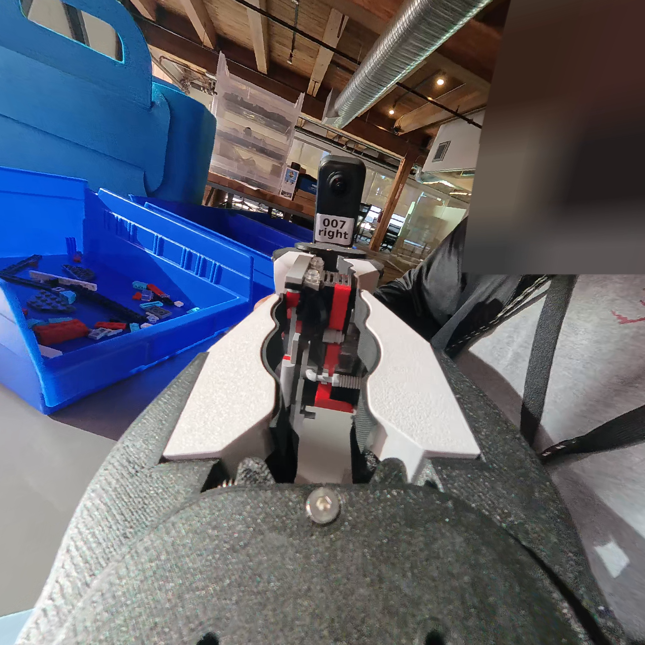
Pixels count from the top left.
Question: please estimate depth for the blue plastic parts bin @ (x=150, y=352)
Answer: Roughly 21.9 cm from the viewpoint.

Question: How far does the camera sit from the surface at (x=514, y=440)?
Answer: 6.5 cm, roughly.

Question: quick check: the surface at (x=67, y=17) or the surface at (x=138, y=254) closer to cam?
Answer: Going with the surface at (x=138, y=254).

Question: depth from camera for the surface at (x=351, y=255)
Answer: Somewhere near 25.2 cm.

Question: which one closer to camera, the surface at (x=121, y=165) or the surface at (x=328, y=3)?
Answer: The closer one is the surface at (x=121, y=165).

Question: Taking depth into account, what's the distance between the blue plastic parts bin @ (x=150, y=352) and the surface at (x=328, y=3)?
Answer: It's about 426.3 cm.

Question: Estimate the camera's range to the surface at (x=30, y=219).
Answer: Looks like 33.4 cm.

